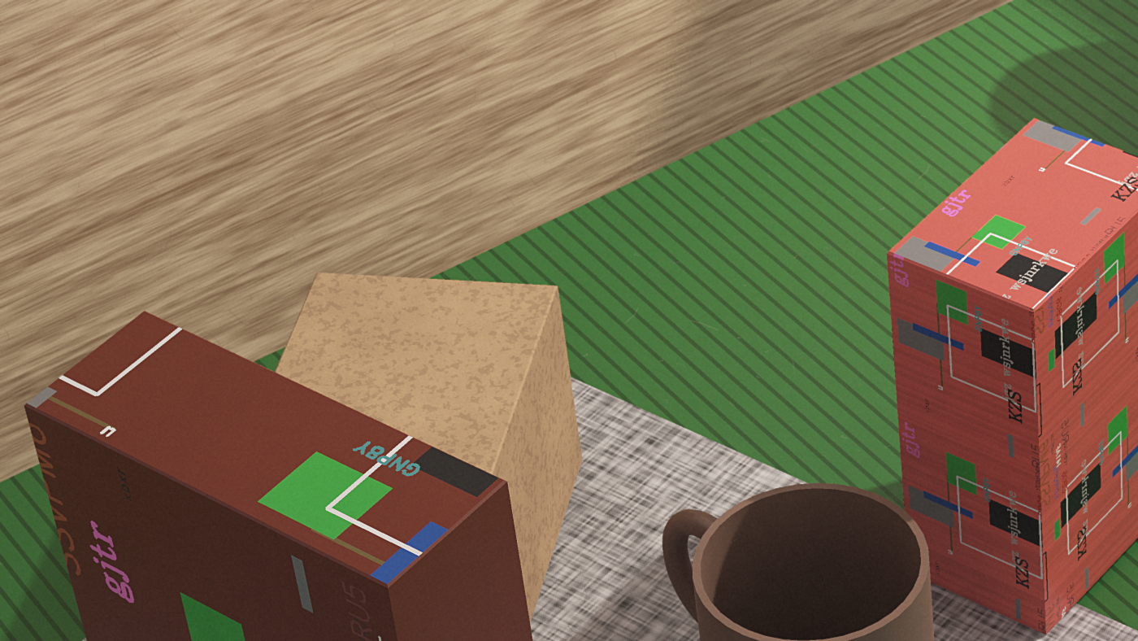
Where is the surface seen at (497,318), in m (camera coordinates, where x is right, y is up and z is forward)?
(-0.028, 0.001, 1.467)

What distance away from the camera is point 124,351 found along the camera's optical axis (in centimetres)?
127.8

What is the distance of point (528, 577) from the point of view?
1461 millimetres

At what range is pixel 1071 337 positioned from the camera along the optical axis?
135.9 cm

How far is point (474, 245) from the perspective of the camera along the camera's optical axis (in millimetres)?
1970

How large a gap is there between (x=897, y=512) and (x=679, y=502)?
166mm

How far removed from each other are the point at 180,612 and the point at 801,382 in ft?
1.250

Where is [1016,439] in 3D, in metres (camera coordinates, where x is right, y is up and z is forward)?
(0.167, -0.044, 1.375)

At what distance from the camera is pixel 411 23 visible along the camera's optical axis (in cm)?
186.9

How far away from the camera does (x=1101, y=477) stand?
142.1cm

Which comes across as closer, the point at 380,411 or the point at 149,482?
the point at 149,482

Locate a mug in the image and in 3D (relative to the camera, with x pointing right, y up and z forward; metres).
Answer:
[803,568], at (0.090, -0.095, 1.407)

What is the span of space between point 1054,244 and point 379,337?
0.916 ft

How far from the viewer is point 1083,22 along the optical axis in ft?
5.729

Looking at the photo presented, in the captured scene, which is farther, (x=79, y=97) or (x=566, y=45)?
(x=566, y=45)

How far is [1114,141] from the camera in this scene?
1.672 meters

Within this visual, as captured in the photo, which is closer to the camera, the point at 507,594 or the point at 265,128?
the point at 507,594

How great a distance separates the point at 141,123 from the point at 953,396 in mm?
565
